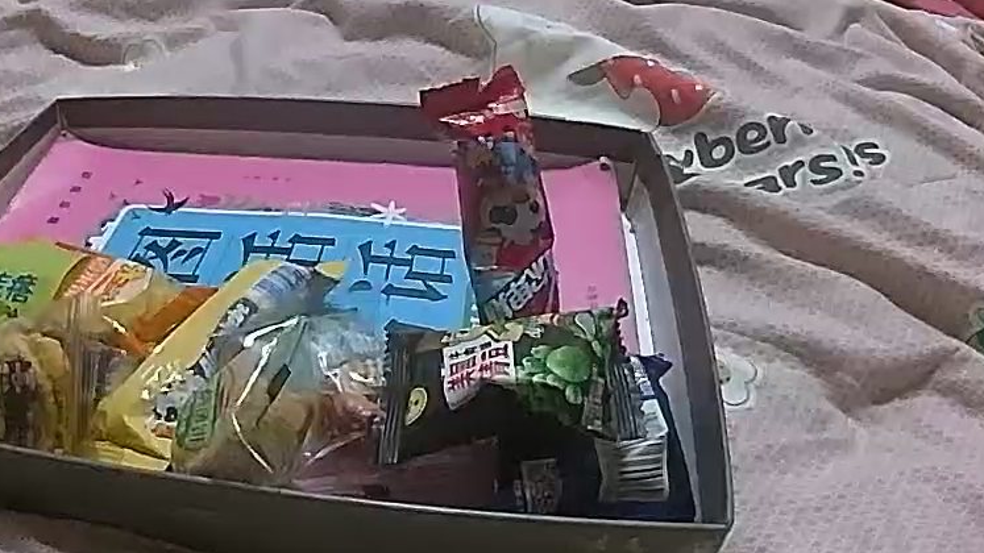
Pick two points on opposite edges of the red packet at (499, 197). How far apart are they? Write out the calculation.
Actual size ≈ 2.7 cm
Opposite edges: (460, 208), (542, 186)
Size in pixels = √((542 - 460)² + (208 - 186)²) = 85 px
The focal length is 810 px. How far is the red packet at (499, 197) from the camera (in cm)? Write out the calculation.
Distance = focal length · actual size / size in pixels = 810 · 2.7 / 85 = 25.7 cm
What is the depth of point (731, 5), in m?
0.514
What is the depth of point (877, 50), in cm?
46.8
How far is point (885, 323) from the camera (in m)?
0.276
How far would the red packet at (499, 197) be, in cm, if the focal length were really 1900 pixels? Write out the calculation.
Distance = focal length · actual size / size in pixels = 1900 · 2.7 / 85 = 60.4 cm
